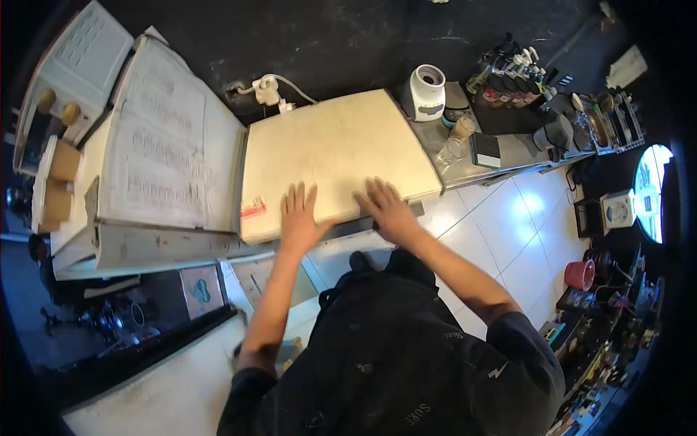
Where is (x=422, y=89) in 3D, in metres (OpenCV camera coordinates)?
(0.305, -0.446, 0.665)

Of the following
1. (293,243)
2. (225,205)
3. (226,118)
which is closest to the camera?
(293,243)

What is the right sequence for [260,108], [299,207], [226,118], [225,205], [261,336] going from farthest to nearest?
1. [260,108]
2. [226,118]
3. [225,205]
4. [299,207]
5. [261,336]

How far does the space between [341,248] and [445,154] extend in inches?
36.40

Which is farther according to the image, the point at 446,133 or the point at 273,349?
the point at 446,133

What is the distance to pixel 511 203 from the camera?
4.436ft

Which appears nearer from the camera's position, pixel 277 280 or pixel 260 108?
pixel 277 280

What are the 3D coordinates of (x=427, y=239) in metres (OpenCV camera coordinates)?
(0.188, 0.054, 0.440)

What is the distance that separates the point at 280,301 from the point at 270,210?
245mm

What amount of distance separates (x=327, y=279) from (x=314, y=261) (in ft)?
0.51

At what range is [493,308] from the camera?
30.7 cm

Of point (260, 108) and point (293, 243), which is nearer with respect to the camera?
point (293, 243)

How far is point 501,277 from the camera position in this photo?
136.4cm

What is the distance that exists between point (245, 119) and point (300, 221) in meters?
0.59

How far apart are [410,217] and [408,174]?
0.12 metres

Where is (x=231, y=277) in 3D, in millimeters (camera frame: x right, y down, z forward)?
(-798, 479, 1489)

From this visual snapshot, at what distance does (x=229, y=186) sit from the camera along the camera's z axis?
65.1cm

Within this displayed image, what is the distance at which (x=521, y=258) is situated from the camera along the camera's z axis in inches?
54.24

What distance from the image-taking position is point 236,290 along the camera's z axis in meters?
1.46

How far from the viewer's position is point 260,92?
0.60 metres

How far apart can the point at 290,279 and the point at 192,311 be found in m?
1.69

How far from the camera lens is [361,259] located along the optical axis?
54.69 inches

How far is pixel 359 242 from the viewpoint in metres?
1.45
